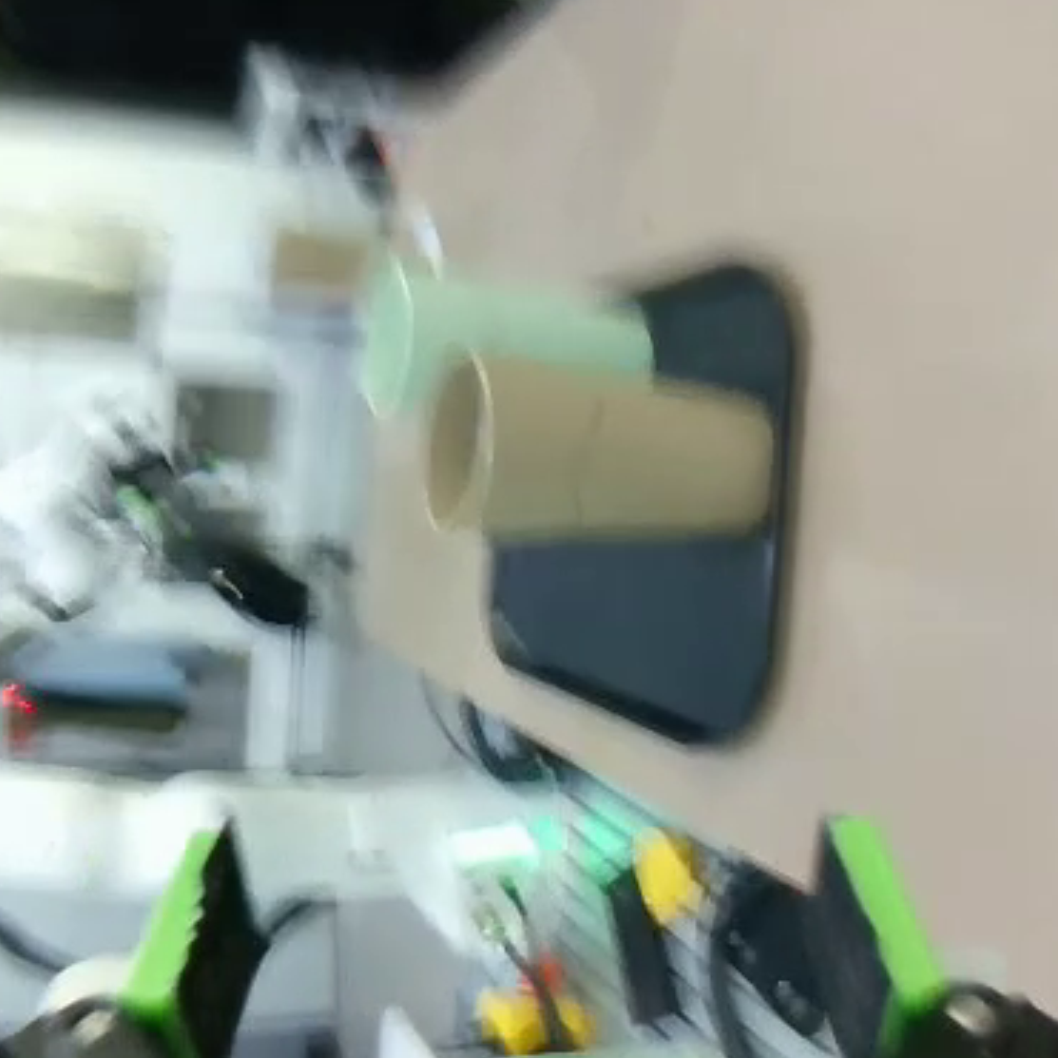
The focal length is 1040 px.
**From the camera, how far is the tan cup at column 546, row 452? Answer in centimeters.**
The depth is 43 centimeters.

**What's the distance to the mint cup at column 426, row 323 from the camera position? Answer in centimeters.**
The depth is 53 centimeters.

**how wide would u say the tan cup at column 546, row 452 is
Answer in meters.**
0.07 meters or so.

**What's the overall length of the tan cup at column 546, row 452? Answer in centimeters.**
17 centimeters, roughly.

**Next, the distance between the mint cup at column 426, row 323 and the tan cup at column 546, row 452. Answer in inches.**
About 6 inches apart.

